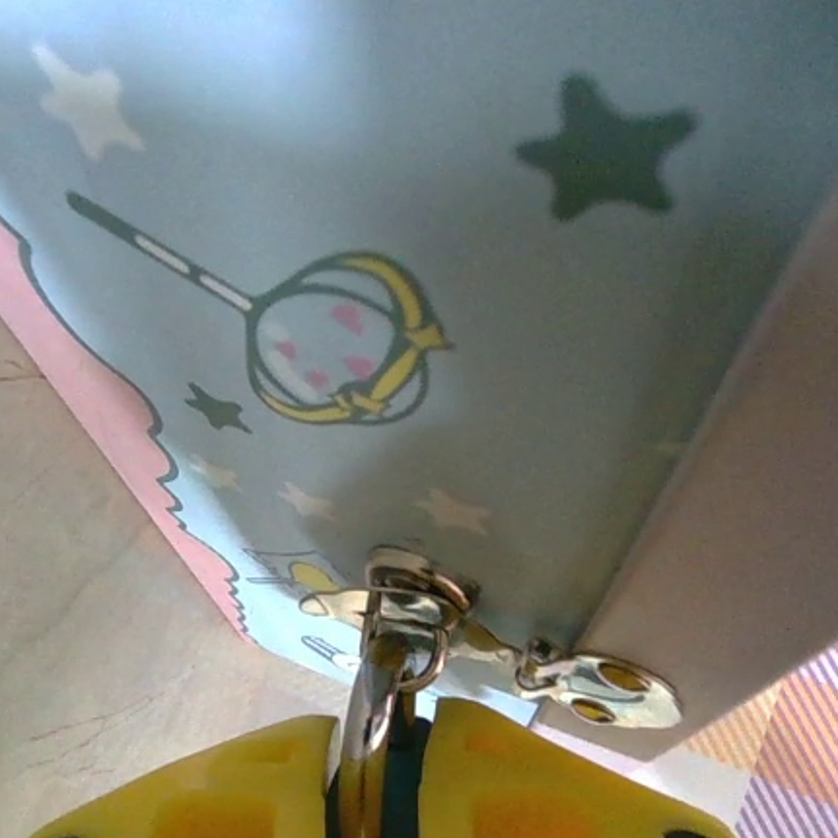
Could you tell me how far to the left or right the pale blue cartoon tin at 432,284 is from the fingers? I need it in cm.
0.3 cm right
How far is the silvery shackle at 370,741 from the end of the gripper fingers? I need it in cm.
2.0 cm
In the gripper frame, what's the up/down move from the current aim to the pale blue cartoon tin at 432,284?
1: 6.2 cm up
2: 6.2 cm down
1
